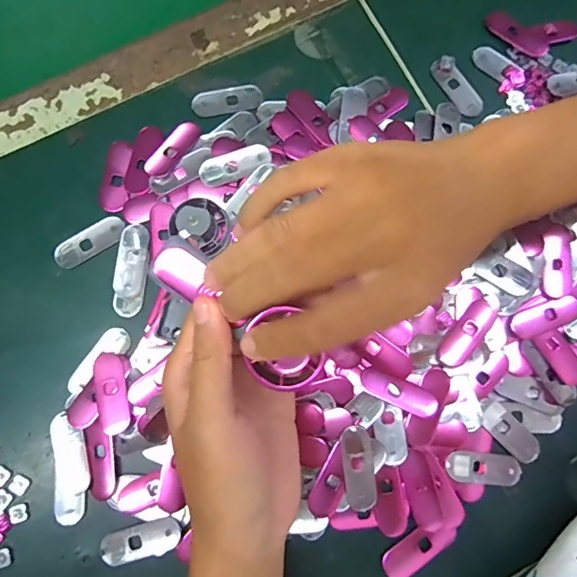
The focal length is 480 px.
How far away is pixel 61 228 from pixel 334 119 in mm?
204

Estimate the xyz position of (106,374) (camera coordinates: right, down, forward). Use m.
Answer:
(-0.116, 0.055, 0.304)

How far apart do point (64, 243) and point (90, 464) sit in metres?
0.14

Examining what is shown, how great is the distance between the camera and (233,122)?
1.113 ft

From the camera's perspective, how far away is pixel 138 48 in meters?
0.35

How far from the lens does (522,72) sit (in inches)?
13.79

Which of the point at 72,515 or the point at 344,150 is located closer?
the point at 344,150

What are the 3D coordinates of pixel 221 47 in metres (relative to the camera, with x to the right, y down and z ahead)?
(-0.050, -0.178, 0.353)

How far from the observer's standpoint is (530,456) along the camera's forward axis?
1.000 ft

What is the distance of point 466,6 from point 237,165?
22.0cm

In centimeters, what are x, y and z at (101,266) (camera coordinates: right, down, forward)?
(-12.5, -1.4, 31.8)

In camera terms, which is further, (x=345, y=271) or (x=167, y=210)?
(x=167, y=210)

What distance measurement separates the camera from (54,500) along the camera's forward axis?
0.29 meters

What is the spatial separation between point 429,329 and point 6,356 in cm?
27.4

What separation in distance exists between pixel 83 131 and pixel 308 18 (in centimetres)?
18.5

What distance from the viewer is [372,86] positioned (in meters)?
0.35

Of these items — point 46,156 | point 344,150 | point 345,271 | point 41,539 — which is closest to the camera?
point 345,271

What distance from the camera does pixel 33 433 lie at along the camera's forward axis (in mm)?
299

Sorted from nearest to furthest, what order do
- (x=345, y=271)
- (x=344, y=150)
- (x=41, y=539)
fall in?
(x=345, y=271) → (x=344, y=150) → (x=41, y=539)

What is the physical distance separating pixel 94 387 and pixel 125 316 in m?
0.05

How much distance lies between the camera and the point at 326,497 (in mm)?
289

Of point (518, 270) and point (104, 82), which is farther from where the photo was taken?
point (104, 82)

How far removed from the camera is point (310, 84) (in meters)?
0.34
